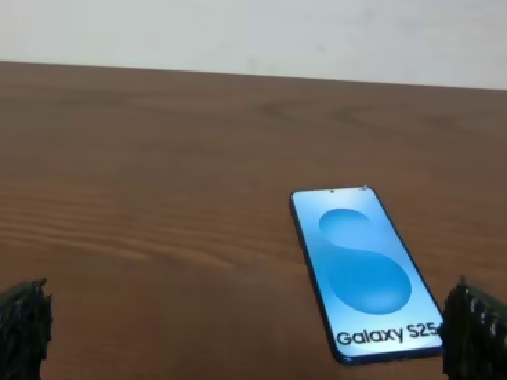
Q: Where's the phone at (380,312) relative to you, gripper frame, all three ways? (Unit: mm)
A: right 83mm, down 147mm and forward 140mm
